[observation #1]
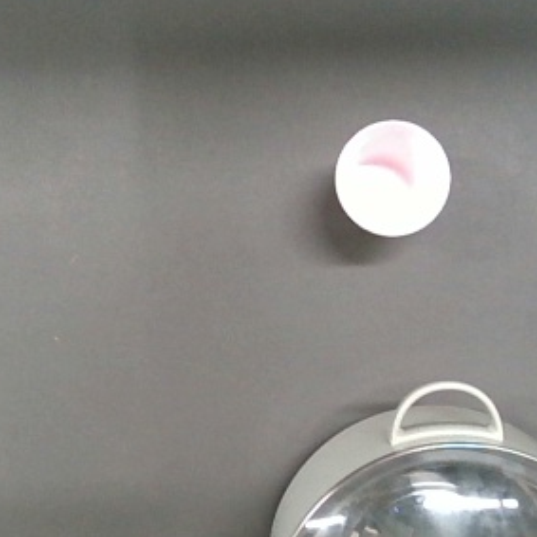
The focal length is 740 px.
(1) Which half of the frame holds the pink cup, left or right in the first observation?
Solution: right
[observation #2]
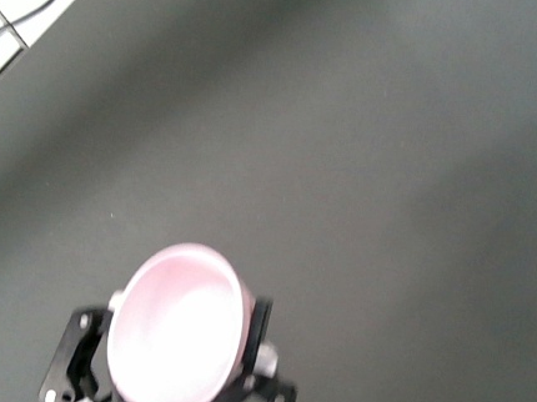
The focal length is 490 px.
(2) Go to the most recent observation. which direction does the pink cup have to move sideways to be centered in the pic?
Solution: right
